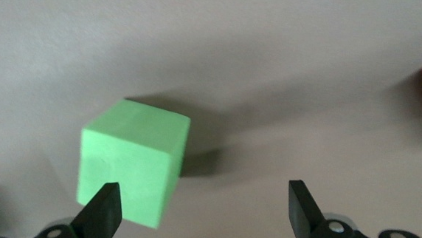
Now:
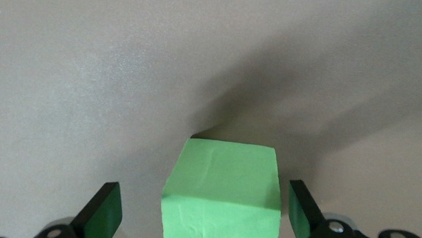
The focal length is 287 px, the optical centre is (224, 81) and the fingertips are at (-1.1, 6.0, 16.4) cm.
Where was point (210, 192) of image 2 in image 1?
[121, 135]
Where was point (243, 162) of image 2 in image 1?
[159, 122]
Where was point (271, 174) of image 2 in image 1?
[178, 133]
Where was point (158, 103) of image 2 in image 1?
[109, 68]
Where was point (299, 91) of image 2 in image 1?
[228, 80]
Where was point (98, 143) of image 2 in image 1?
[51, 89]
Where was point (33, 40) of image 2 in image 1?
out of view
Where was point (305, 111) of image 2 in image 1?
[226, 96]
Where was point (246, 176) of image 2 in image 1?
[156, 131]
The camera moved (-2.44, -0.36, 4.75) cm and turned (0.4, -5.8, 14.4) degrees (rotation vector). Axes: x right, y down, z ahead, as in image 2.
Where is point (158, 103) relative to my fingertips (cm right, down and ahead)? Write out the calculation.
In image 1: (109, 68)
Lens distortion: small, but the parallax is too slight for a reliable depth
Estimated depth ≈ 19.3 cm
Right of the camera = (x − centre x) × depth ÷ focal length = (158 − 224) × 19.3 ÷ 287 = -4.4 cm
Down from the camera = (y − centre y) × depth ÷ focal length = (103 − 81) × 19.3 ÷ 287 = 1.5 cm
Offset = (right, down, depth) − fingertips = (-4.4, 1.5, 19.3) − (-1.1, 6.0, 16.4) = (-3.3, -4.5, 2.9) cm
Between the fingers? no
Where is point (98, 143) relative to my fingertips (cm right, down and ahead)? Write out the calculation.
In image 1: (51, 89)
Lens distortion: small
Without the rotation = (51, 89) rotated by (-0.4, 5.8, -14.4) degrees = (95, 128)
Parallax in y = 128 − 143 = -15 px
Pixels from centre = 128 − 81 = 47 px
Depth = (focal length × move down − pixels from centre × move ahead) ÷ parallax = (287 × (-0.36) − 47 × 4.75) ÷ (-15) = (-103.32 − 223.25) ÷ (-15) = -326.57 ÷ (-15) = 21.8 cm
Right of the camera = (x − centre x) × depth ÷ focal length = (98 − 224) × 21.8 ÷ 287 = -9.6 cm
Down from the camera = (y − centre y) × depth ÷ focal length = (143 − 81) × 21.8 ÷ 287 = 4.7 cm
Offset = (right, down, depth) − fingertips = (-9.6, 4.7, 21.8) − (-1.1, 6.0, 16.4) = (-8.5, -1.3, 5.4) cm
Between the fingers? no
